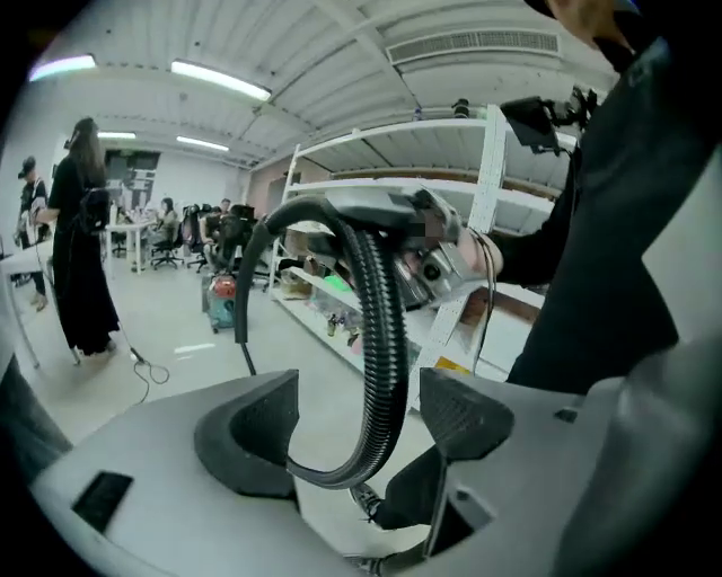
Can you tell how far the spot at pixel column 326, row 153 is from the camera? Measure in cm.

about 156.3 cm

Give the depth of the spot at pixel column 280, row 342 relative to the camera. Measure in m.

about 1.470 m

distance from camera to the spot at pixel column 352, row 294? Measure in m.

about 1.342 m

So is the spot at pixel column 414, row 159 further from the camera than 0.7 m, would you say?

yes

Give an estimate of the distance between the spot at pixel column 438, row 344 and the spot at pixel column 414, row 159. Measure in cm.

about 154.4 cm

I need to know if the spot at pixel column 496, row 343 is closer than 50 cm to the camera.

no

